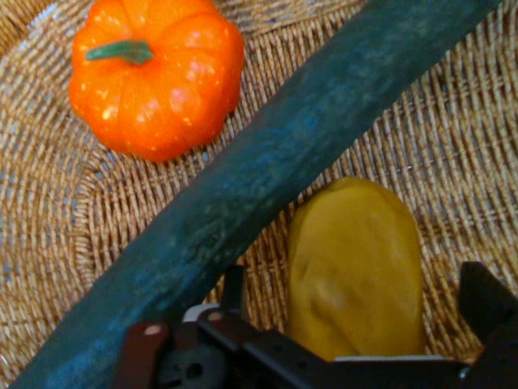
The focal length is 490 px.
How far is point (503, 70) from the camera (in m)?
0.234
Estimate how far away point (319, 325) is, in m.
0.171
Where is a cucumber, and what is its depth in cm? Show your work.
Location: (332, 100)
Edge pixels: (218, 156), (276, 214)
Span in pixels = √((276 − 218)² + (214 − 156)²) = 82 px
Physical span ≈ 3.4 cm
Distance = focal length × physical span ÷ span in pixels = 490 × 3.4 ÷ 82 = 20.3 cm
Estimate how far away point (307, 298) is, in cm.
17.5
